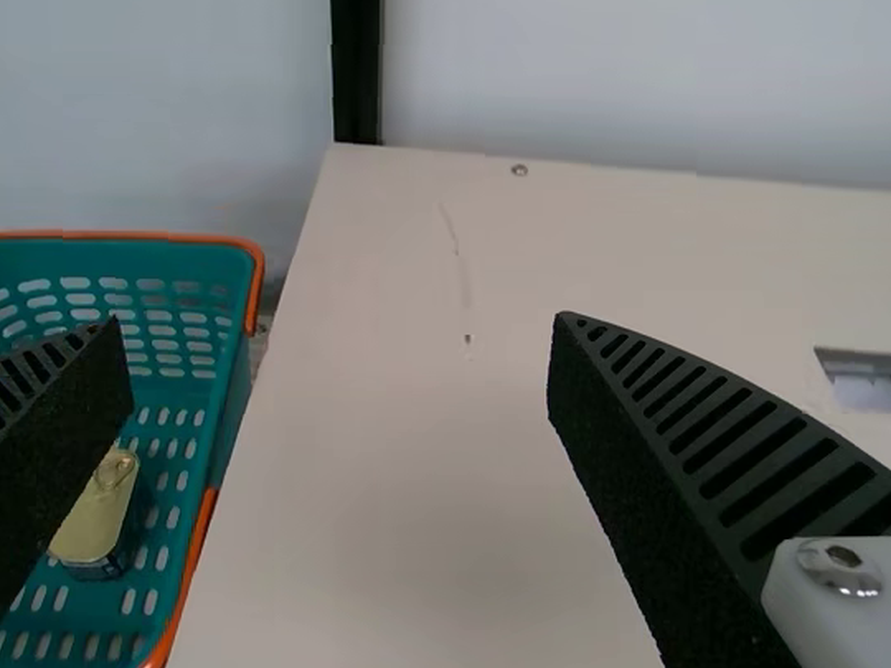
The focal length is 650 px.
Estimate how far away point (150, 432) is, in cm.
62.9
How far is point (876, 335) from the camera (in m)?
0.44
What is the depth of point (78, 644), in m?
0.49
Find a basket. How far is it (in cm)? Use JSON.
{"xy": [76, 655], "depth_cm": 48.8}
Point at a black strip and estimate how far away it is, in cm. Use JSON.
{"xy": [348, 108], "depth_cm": 56.1}
